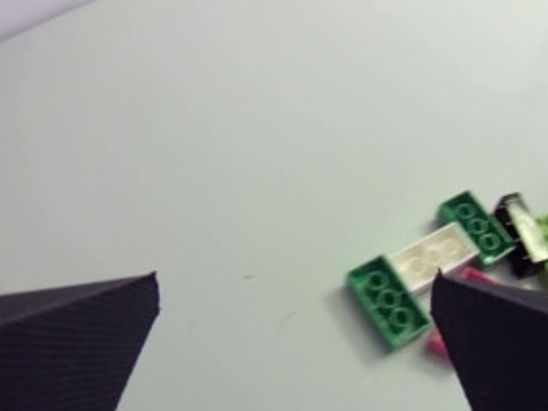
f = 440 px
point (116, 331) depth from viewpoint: 8.9 cm
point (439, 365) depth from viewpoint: 27.8 cm
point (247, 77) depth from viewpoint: 45.0 cm
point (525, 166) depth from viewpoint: 36.6 cm
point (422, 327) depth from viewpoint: 27.1 cm
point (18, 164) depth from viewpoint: 40.3 cm
